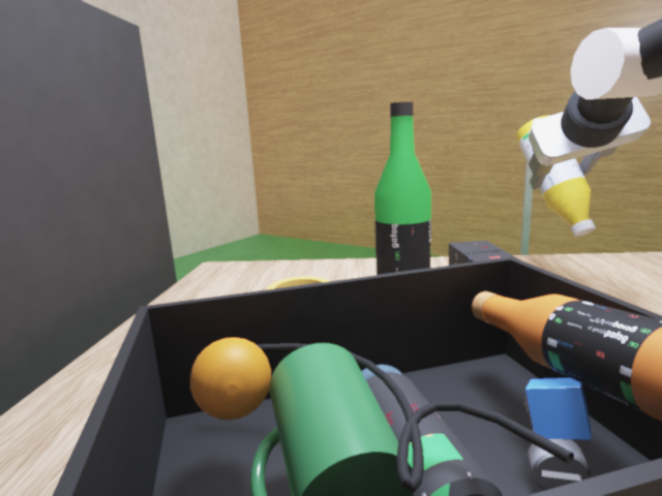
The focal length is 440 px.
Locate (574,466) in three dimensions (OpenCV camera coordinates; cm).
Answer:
(17.2, 15.4, 30.7)

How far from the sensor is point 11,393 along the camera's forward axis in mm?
558

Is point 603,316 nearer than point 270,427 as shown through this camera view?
Yes

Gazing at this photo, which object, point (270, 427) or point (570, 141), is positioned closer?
point (270, 427)

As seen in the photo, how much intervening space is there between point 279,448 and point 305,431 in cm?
14.3

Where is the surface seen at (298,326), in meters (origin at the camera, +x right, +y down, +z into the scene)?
(-0.033, 0.079, 0.442)

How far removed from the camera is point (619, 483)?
18.1cm

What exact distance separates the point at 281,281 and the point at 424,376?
0.930ft

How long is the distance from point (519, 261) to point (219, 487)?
1.207ft

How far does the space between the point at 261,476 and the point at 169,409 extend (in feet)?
0.55

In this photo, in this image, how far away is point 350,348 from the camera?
464mm

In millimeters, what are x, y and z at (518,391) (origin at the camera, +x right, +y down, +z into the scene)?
(192, 146, 444)

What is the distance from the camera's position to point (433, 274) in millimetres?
468

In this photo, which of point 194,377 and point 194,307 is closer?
point 194,377

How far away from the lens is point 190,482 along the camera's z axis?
0.35 metres

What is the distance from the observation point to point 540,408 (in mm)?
321

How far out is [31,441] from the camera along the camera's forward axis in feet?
1.35

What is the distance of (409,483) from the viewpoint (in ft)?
0.69

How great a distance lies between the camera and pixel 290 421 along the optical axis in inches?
10.81

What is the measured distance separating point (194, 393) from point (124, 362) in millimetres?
53

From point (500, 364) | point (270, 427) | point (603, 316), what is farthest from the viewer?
point (500, 364)

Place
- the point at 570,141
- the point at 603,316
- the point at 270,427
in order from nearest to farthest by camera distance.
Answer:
the point at 603,316
the point at 270,427
the point at 570,141

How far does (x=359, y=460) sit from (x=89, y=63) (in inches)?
30.40
